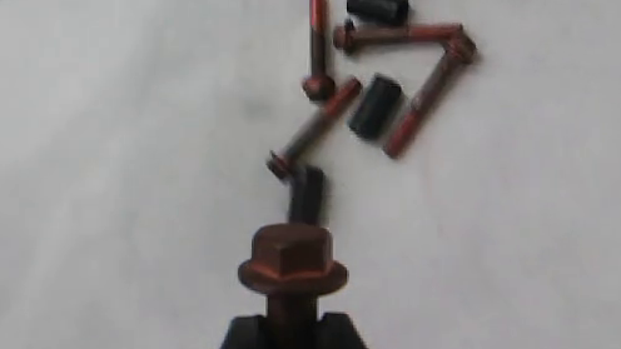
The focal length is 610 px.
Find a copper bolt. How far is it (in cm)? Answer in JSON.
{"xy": [349, 38], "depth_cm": 37.5}
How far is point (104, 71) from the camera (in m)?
0.471
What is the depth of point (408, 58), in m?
0.366
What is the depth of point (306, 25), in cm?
40.4
